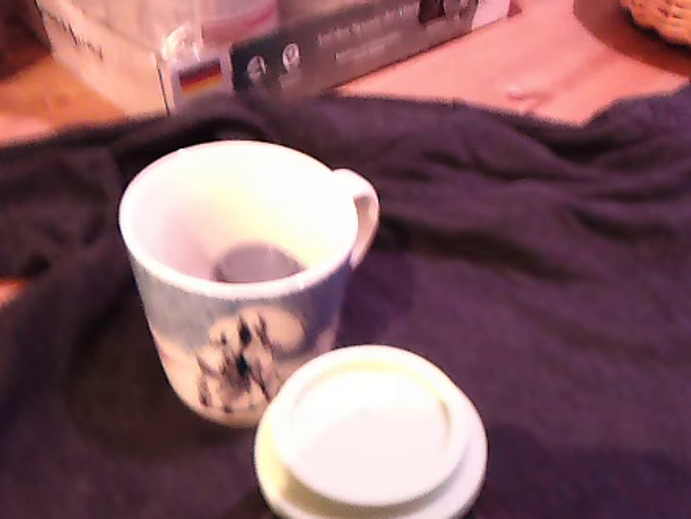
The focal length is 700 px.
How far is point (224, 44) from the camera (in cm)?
38.4
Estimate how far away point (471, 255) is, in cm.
35.2
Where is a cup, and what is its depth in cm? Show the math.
Location: (246, 236)
Edge pixels: (179, 396), (275, 146)
Size in the image = sqrt((275 - 179)^2 + (396 - 146)^2) = 268 px
True size: about 10.6 cm
Depth = focal length * true size / size in the image = 700 * 10.6 / 268 = 27.7 cm
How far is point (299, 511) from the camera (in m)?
0.09
